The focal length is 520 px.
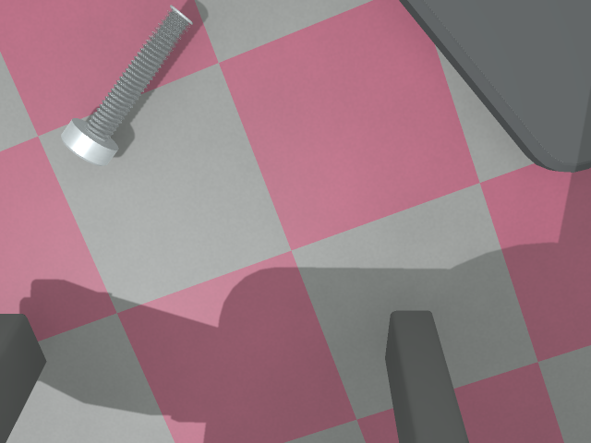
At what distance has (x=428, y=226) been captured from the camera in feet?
0.396

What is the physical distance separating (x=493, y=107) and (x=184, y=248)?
0.252ft

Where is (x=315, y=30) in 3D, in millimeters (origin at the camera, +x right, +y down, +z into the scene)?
(4, -42, 115)

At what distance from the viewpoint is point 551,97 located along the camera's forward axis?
0.350ft

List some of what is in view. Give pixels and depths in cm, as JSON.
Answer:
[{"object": "bolt", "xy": [124, 94], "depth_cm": 11.1}]

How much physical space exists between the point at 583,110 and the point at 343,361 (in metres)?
0.077

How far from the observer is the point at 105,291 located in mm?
127

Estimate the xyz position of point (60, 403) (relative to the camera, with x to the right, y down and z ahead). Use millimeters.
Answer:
(-60, 47, 133)

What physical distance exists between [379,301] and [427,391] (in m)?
0.030

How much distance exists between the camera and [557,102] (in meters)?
0.107

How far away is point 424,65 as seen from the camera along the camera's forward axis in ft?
0.377

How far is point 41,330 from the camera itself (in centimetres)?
13.0

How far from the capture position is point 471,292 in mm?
123

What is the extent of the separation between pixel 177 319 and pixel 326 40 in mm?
75

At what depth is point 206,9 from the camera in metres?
0.115
